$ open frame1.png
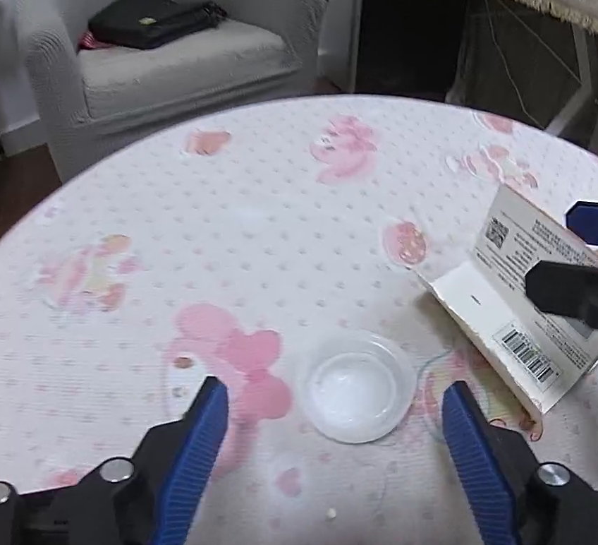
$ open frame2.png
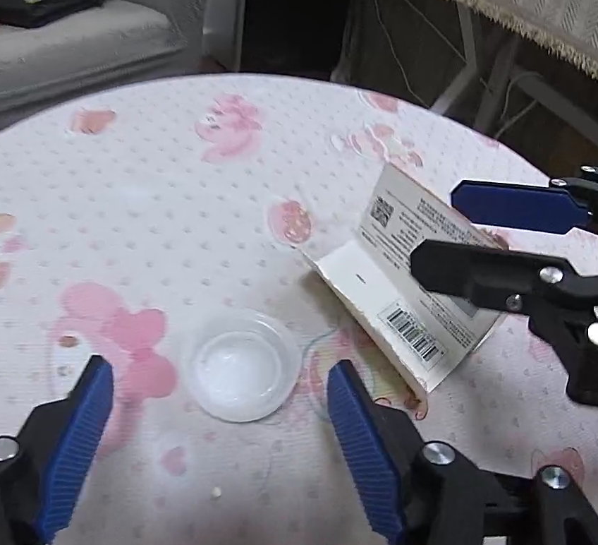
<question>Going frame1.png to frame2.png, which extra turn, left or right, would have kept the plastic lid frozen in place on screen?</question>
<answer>left</answer>
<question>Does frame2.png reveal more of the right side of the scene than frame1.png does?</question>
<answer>yes</answer>
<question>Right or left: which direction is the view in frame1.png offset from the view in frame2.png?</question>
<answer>left</answer>
